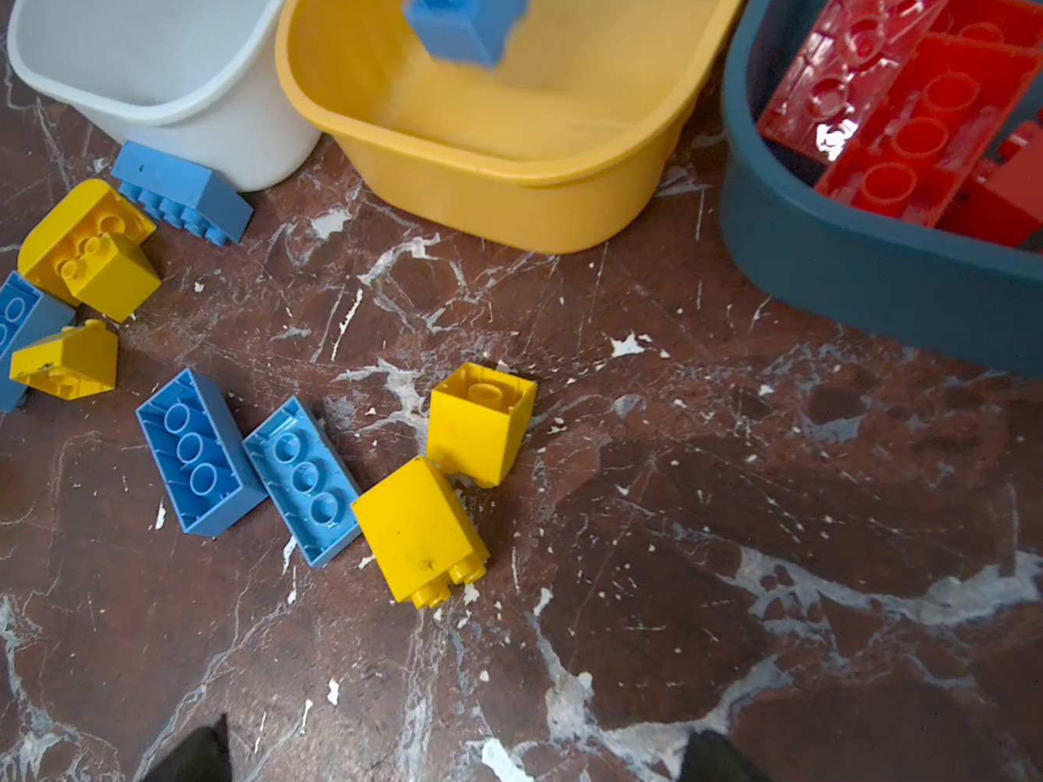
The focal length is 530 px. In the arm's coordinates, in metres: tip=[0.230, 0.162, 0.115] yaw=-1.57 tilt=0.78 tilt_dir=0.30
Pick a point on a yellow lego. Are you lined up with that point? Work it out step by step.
Yellow lego: at (423, 538)
Spot straight below the gripper: (524, 677)
Offset right in the image: about -0.028 m
Offset up in the image: about 0.045 m
Image right, in the arm's axes = (cos(yaw), sin(yaw)) = (cos(-1.57), sin(-1.57)) = (0.001, -1.000)
Image up, in the arm's axes = (-sin(yaw), cos(yaw)) = (1.000, 0.001)
Move = offset right * image right + offset up * image up = -0.028 * (0.001, -1.000) + 0.045 * (1.000, 0.001) = (0.045, 0.028) m
Goal = tip + move = (0.230, 0.162) + (0.045, 0.028) = (0.275, 0.190) m
Distance to move = sqrt(0.045^2 + 0.028^2) = 0.053 m
Lined up (within 0.02 m)? 0.053 >= 0.02, so no
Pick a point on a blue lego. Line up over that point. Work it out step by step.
Blue lego: at (216, 490)
Spot straight below the gripper: (524, 677)
Offset right in the image: about -0.124 m
Offset up in the image: about 0.069 m
Image right, in the arm's axes = (cos(yaw), sin(yaw)) = (cos(-1.57), sin(-1.57)) = (0.001, -1.000)
Image up, in the arm's axes = (-sin(yaw), cos(yaw)) = (1.000, 0.001)
Move = offset right * image right + offset up * image up = -0.124 * (0.001, -1.000) + 0.069 * (1.000, 0.001) = (0.069, 0.124) m
Goal = tip + move = (0.230, 0.162) + (0.069, 0.124) = (0.299, 0.286) m
Distance to move = sqrt(0.069^2 + 0.124^2) = 0.142 m
Lined up already (within 0.02 m)? 0.142 >= 0.02, so no
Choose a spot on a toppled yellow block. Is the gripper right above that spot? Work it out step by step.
Toppled yellow block: at (66, 364)
Spot straight below the gripper: (524, 677)
Offset right in the image: about -0.209 m
Offset up in the image: about 0.130 m
Image right, in the arm's axes = (cos(yaw), sin(yaw)) = (cos(-1.57), sin(-1.57)) = (0.001, -1.000)
Image up, in the arm's axes = (-sin(yaw), cos(yaw)) = (1.000, 0.001)
Move = offset right * image right + offset up * image up = -0.209 * (0.001, -1.000) + 0.130 * (1.000, 0.001) = (0.130, 0.209) m
Goal = tip + move = (0.230, 0.162) + (0.130, 0.209) = (0.360, 0.371) m
Distance to move = sqrt(0.130^2 + 0.209^2) = 0.246 m
Lined up (within 0.02 m)? 0.246 >= 0.02, so no
